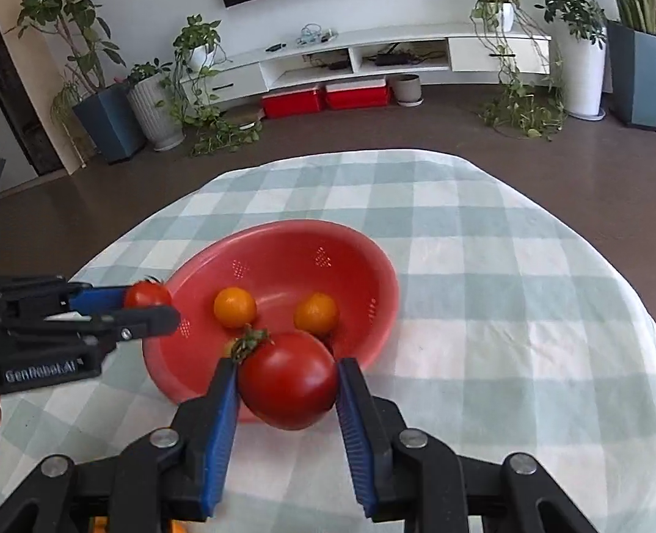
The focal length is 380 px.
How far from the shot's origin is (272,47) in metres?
1.863

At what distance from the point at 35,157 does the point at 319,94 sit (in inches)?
98.33

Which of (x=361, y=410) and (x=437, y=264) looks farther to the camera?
(x=437, y=264)

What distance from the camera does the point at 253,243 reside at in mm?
334

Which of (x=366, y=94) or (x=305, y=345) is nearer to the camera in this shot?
(x=305, y=345)

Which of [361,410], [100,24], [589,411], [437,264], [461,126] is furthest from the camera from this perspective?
[100,24]

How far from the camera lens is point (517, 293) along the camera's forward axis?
289mm

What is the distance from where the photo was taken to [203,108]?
1926 millimetres

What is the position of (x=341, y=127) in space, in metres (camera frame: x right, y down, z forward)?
(0.080, -0.700, 1.799)

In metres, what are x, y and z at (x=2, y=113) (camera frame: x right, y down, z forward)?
(-2.714, -1.355, 2.076)

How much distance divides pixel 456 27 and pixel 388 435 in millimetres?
2077

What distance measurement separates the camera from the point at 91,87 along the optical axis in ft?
6.405

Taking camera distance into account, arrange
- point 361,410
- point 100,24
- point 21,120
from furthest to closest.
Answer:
point 21,120
point 100,24
point 361,410

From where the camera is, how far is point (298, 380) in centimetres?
10.2

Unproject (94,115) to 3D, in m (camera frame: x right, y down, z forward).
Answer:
(-1.491, -1.012, 1.953)

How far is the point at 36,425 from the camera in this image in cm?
26.2

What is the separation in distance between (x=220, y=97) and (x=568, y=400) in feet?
6.950

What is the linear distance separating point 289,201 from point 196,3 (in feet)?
6.812

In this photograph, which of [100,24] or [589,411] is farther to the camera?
[100,24]

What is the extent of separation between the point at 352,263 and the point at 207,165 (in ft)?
5.639

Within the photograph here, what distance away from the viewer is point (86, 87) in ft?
6.450

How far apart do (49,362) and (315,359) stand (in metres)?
0.112

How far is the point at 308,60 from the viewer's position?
1949mm
